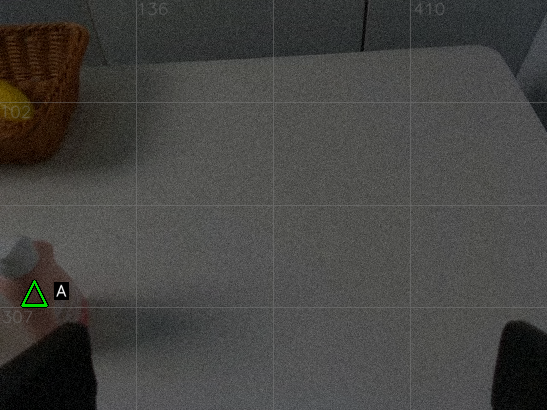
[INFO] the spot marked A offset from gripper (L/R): 0.155 m to the left
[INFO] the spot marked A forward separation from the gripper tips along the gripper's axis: 0.203 m
